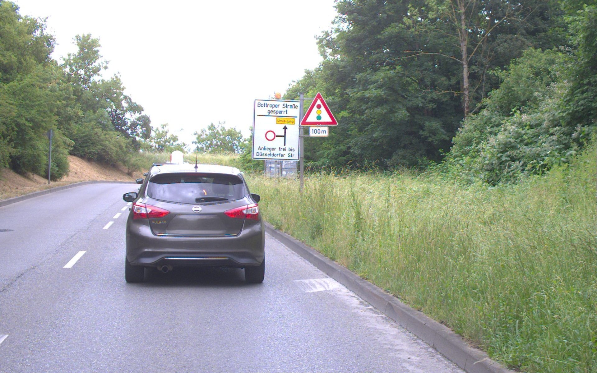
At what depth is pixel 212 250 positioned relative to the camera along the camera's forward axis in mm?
12844

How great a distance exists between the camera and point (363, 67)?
44895 millimetres

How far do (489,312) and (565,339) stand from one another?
4.82ft

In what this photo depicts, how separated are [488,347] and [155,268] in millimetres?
5832

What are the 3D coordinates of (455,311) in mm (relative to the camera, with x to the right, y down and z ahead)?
(1394, 1121, 9332)

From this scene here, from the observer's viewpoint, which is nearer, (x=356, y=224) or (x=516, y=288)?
(x=516, y=288)

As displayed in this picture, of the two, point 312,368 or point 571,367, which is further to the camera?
point 312,368

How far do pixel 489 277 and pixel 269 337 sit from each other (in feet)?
6.97

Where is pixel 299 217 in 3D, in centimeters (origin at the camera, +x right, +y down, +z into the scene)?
(6, 70, 2176)

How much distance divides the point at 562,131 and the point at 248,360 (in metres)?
20.3

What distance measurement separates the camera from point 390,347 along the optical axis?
913 cm

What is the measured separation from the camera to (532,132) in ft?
93.6

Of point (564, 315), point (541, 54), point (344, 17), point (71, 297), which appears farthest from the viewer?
point (344, 17)

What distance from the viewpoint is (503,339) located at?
7862mm

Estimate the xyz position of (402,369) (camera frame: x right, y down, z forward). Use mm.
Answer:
(810, 1419, 8138)

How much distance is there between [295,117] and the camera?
35501 millimetres

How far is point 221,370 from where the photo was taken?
8.00 meters

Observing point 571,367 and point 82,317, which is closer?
point 571,367

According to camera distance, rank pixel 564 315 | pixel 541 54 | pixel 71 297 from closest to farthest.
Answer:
pixel 564 315
pixel 71 297
pixel 541 54

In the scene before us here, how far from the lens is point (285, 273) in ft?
49.7

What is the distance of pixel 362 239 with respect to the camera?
1451cm

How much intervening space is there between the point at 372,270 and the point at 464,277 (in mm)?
3904

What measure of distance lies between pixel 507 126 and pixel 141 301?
82.8ft
